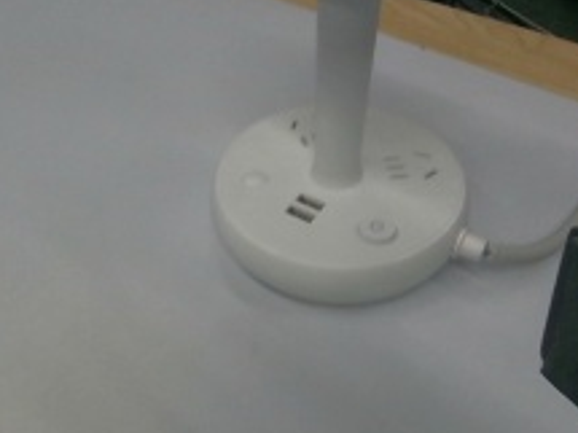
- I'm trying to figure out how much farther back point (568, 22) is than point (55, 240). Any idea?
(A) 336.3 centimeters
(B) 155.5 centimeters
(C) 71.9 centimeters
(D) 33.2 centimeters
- (B)
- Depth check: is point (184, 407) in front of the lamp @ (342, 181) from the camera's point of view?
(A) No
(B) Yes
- (B)
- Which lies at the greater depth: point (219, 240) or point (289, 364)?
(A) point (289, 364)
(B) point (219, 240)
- (B)
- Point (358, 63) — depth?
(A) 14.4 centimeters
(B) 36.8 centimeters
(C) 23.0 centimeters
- (C)
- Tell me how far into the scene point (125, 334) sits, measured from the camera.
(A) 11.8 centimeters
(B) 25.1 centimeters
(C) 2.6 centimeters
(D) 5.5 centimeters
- (B)
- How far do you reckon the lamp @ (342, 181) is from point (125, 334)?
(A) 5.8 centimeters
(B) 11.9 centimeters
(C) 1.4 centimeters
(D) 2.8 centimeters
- (B)
